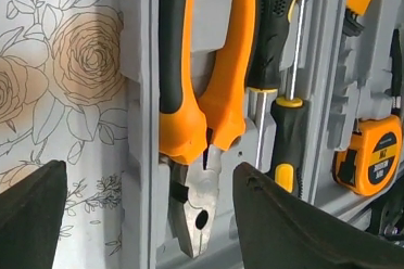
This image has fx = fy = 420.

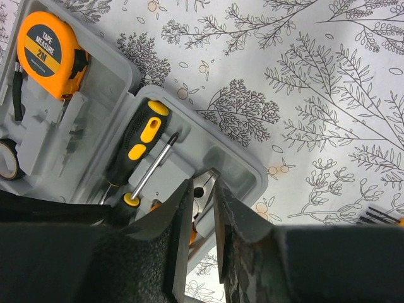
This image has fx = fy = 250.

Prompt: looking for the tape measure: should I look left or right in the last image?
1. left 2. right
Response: 1.

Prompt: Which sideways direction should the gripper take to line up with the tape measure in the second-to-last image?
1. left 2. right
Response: 2.

